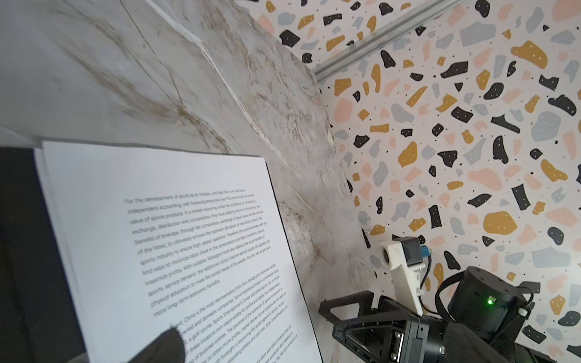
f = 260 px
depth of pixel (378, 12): 23 inches
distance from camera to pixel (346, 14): 22 inches
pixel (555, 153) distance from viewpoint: 20 inches
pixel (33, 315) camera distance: 5 inches
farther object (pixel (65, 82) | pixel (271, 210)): pixel (271, 210)
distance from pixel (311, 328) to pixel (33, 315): 10 inches
